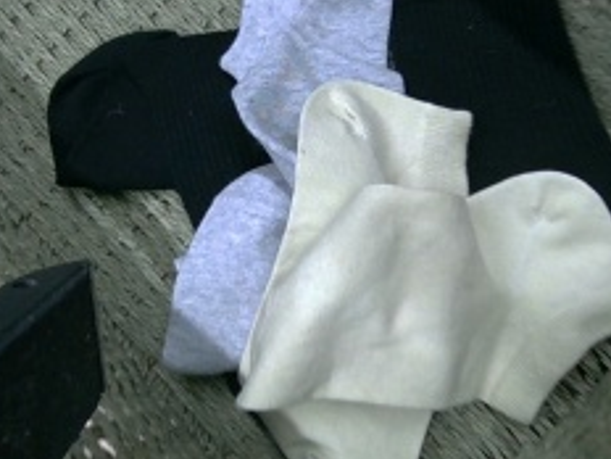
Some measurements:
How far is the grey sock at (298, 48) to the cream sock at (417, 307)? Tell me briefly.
Approximately 11.3 centimeters.

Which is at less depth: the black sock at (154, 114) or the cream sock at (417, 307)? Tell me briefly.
That's the cream sock.

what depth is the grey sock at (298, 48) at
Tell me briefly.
It's roughly 23.2 centimeters from the lens.

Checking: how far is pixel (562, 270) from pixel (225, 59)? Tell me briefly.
Around 15.9 centimeters.

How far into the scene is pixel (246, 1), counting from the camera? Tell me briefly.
I'd say 24.3 centimeters.

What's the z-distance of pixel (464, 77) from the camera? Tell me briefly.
23.7 centimeters from the camera.

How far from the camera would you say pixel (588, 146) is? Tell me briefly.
The depth is 22.4 centimeters.

